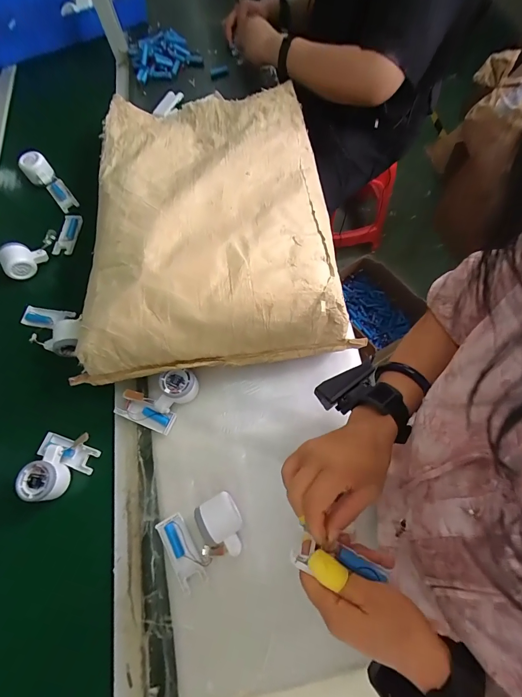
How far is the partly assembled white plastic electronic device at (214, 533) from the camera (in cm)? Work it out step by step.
Opposite edges: (168, 557), (242, 520)
True span: about 12.3 cm
Span in the image = sqrt((242 - 168)^2 + (557 - 520)^2) = 83 px
Focal length: about 340 px
Depth = focal length * true span / span in the image = 340 * 12.3 / 83 = 50.4 cm
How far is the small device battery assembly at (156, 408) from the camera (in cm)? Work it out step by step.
Opposite edges: (188, 369), (144, 427)
True span: about 12.4 cm
Span in the image = sqrt((188 - 144)^2 + (427 - 369)^2) = 73 px
Depth = focal length * true span / span in the image = 340 * 12.4 / 73 = 57.8 cm
